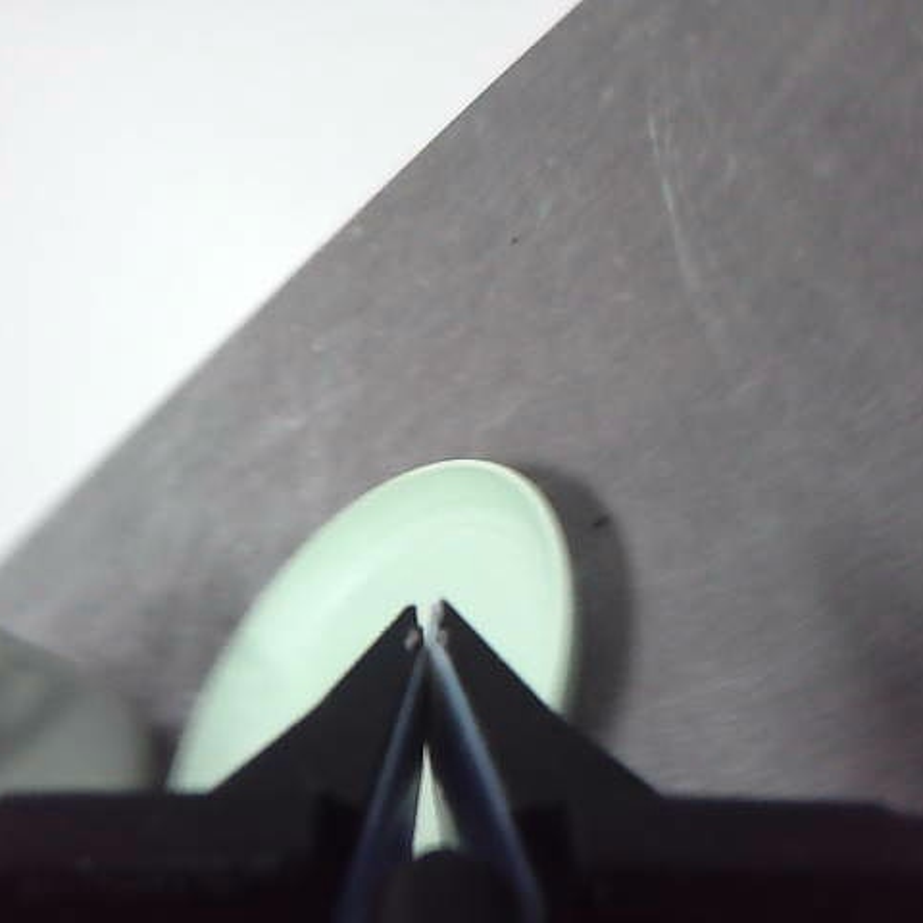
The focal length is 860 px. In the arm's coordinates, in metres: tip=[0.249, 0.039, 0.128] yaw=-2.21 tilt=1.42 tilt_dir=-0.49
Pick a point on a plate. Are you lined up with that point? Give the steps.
Plate: pixel (433, 560)
Spot straight below the gripper: below the image
Error right in the image ~ -0.088 m
Error up in the image ~ 0.172 m
Image right, in the arm's axes = (cos(yaw), sin(yaw)) = (cos(-2.21), sin(-2.21)) = (-0.597, -0.803)
Image up, in the arm's axes = (-sin(yaw), cos(yaw)) = (0.803, -0.597)
Move = error right * image right + error up * image up = -0.088 * (-0.597, -0.803) + 0.172 * (0.803, -0.597) = (0.191, -0.032) m
New position = tip + move = (0.249, 0.039) + (0.191, -0.032) = (0.440, 0.007) m
Distance to move = sqrt(0.191**2 + (-0.032)**2) = 0.194 m
Lined up (within 0.02 m)? 0.194 >= 0.02, so no
